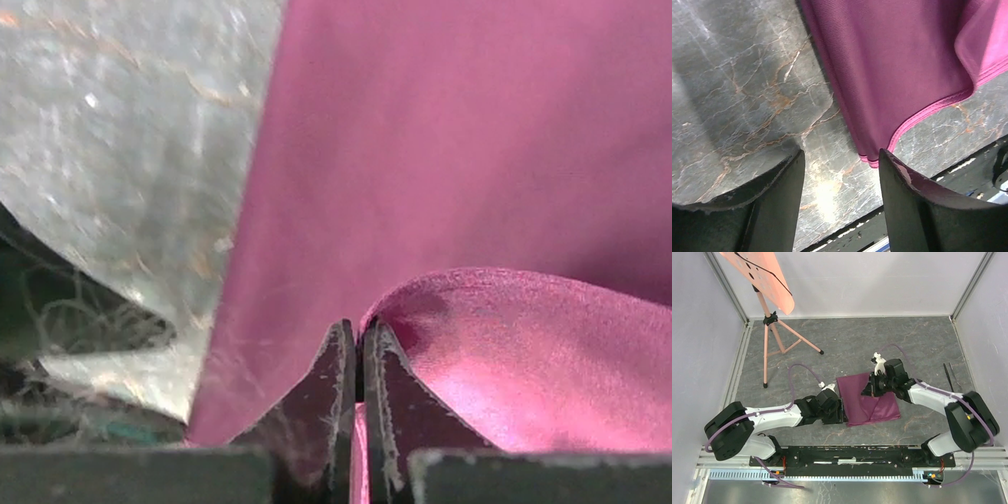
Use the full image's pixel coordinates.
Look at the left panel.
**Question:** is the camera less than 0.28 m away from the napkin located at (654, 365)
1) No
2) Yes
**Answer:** 2) Yes

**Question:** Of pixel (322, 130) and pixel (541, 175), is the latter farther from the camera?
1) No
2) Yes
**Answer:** 1) No

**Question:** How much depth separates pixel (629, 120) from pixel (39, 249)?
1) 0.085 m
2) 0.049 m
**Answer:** 1) 0.085 m

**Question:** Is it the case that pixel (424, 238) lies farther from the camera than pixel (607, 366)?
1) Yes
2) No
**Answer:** 1) Yes

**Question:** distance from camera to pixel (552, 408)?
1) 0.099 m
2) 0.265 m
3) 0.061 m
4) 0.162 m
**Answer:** 4) 0.162 m

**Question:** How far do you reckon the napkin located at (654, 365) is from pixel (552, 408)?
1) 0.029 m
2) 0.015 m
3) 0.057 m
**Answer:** 1) 0.029 m

